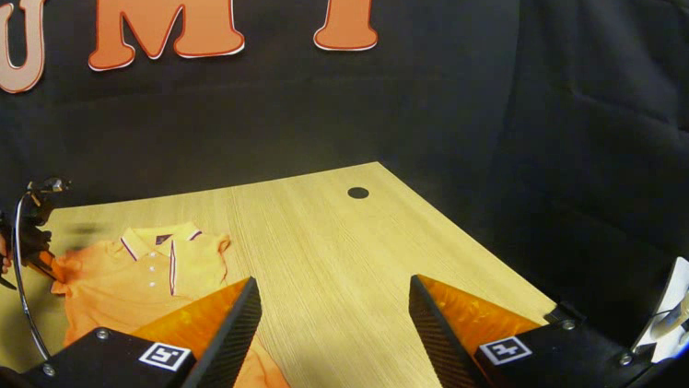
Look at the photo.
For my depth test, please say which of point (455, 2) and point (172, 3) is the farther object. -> Point (455, 2)
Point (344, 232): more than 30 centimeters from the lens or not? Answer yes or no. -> Yes
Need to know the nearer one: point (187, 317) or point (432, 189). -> Point (187, 317)
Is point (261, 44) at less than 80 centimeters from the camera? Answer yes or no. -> Yes
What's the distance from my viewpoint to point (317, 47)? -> Approx. 60.0 centimeters
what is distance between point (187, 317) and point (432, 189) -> Approx. 101.0 centimeters
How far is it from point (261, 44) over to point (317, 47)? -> Approx. 13.3 centimeters
